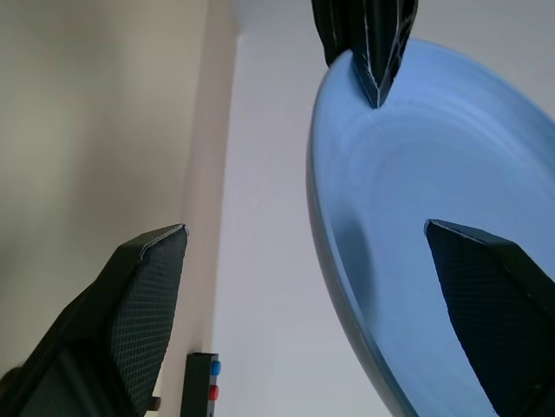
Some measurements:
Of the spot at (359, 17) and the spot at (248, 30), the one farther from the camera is the spot at (248, 30).
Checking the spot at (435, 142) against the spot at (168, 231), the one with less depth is the spot at (168, 231).
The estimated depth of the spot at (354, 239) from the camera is twelve centimetres.
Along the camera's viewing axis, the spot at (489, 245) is eight centimetres out.
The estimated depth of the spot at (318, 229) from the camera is nine centimetres.
